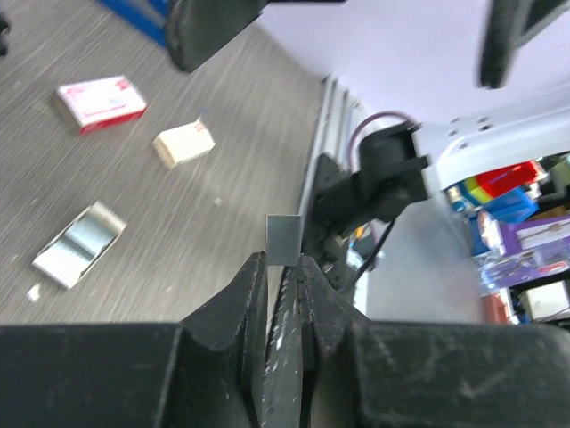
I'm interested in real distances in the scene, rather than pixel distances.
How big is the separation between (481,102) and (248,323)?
733mm

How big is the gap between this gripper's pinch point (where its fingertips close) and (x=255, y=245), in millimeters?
258

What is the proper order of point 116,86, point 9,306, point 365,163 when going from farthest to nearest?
point 365,163 → point 116,86 → point 9,306

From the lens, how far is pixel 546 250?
75.7 centimetres

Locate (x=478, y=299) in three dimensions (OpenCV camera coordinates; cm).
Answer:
(37.3, 16.4, 73.4)

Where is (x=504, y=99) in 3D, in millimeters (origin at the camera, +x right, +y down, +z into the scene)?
(382, -199, 665)

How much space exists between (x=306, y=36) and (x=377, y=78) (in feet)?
0.48

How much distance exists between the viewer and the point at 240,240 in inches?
15.52

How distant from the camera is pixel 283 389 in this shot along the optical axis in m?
0.35

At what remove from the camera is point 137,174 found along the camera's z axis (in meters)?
0.35

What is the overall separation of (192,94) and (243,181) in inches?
4.53

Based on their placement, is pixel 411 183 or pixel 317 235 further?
pixel 317 235

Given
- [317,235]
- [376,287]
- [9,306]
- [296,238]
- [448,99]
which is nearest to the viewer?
[296,238]

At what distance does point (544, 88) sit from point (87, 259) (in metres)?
0.72

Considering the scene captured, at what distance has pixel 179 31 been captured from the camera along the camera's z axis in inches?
4.57

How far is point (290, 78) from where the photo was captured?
0.61 meters

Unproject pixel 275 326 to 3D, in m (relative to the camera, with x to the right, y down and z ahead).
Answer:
(-0.009, 0.111, 0.377)

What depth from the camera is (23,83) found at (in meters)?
0.31

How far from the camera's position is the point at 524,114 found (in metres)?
0.36

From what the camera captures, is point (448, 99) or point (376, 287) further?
point (448, 99)

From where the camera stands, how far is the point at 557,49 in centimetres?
58.6

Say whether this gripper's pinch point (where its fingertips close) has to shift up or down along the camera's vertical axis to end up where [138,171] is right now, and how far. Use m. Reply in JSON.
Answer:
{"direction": "up", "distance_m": 0.057}

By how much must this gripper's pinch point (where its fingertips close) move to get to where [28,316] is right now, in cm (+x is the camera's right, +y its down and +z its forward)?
(-16.3, 4.8, 9.7)

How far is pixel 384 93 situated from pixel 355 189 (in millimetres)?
342

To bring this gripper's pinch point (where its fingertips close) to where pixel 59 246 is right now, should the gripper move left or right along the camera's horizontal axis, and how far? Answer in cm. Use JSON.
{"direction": "left", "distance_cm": 15.2}

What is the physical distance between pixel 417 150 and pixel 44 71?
0.35m
